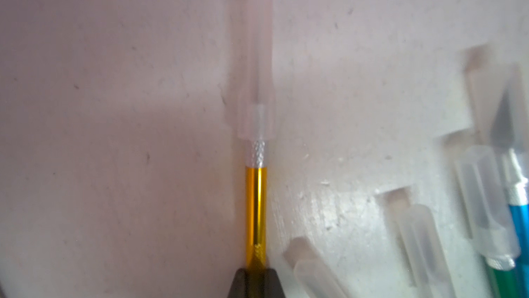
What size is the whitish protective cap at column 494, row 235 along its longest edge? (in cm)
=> It comes to about 4.2 cm.
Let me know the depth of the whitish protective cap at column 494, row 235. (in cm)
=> The camera is 8.8 cm from the whitish protective cap at column 494, row 235.
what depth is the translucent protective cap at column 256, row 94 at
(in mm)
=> Around 80 mm.
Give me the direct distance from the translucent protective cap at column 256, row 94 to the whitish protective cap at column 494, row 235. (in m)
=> About 0.101 m, straight-line.
